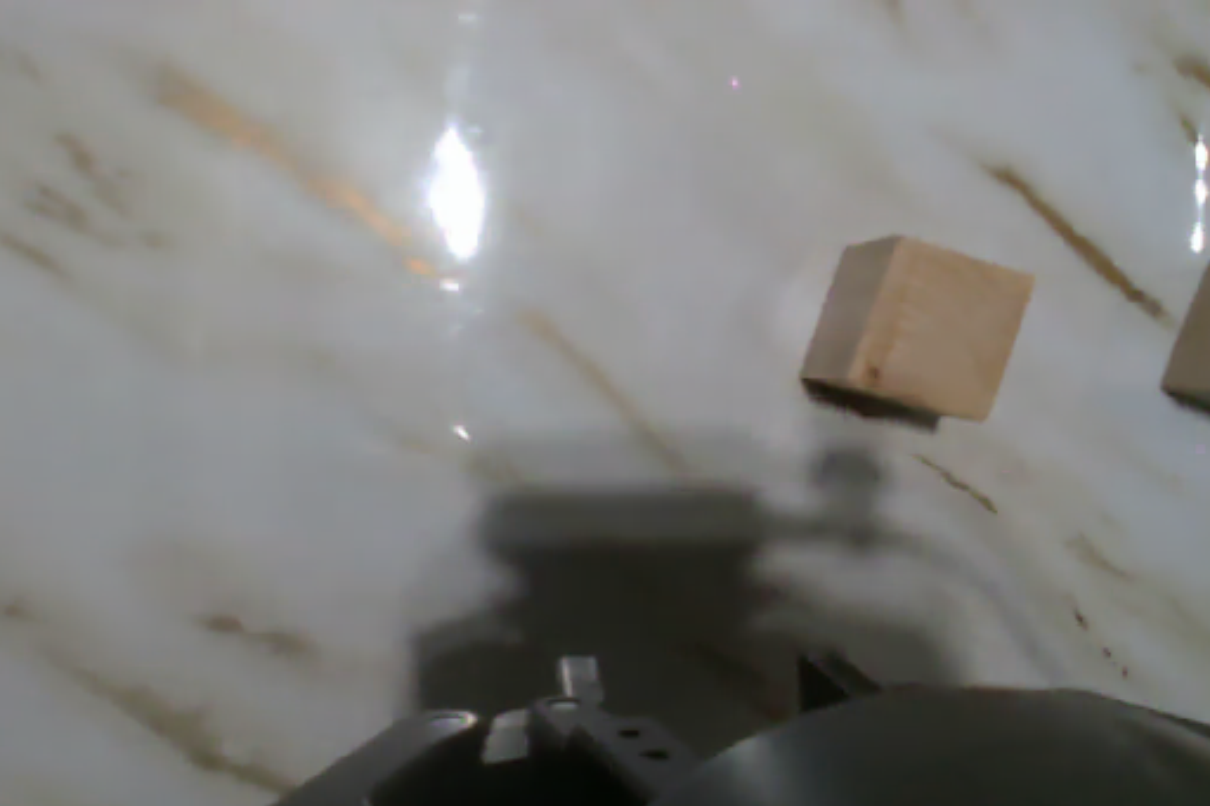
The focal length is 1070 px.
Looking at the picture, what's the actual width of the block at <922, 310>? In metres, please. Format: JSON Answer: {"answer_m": 0.06}
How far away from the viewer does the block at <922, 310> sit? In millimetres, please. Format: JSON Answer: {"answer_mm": 339}
